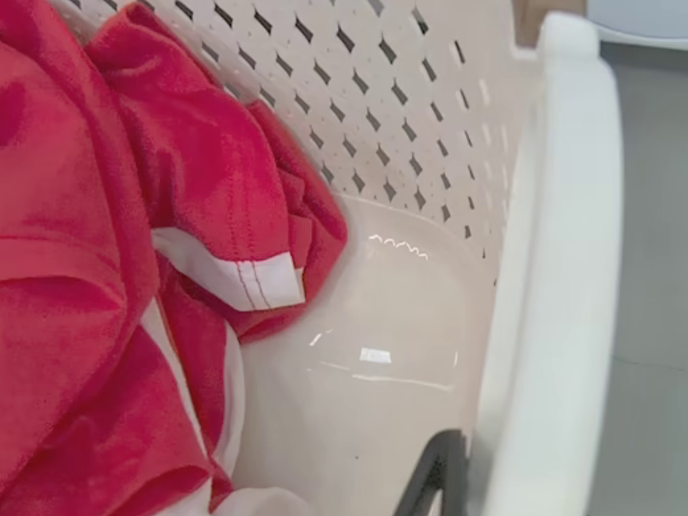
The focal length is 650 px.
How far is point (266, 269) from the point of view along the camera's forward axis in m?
0.205

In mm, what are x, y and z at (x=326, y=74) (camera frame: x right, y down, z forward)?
(-3, -46, 182)

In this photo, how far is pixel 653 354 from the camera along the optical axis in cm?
20.2

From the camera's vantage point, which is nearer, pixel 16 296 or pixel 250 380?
pixel 16 296

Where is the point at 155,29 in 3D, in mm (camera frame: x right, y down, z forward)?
(-47, -57, 193)

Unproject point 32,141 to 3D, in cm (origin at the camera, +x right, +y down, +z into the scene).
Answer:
(-7.6, -2.7, 18.8)

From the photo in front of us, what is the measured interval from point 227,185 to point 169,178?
0.050 ft

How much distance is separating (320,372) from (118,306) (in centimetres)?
6.6

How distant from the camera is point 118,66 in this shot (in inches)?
7.70

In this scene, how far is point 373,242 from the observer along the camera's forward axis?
217mm

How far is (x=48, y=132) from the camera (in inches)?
7.40

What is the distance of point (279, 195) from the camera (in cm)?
19.5

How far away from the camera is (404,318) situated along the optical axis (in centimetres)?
20.7

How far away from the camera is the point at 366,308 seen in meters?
0.213

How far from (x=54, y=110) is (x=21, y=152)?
0.013 m

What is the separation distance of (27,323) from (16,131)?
50mm

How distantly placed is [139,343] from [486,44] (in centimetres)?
11.7

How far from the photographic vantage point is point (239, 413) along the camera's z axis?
0.209 m

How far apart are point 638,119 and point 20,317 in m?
0.205
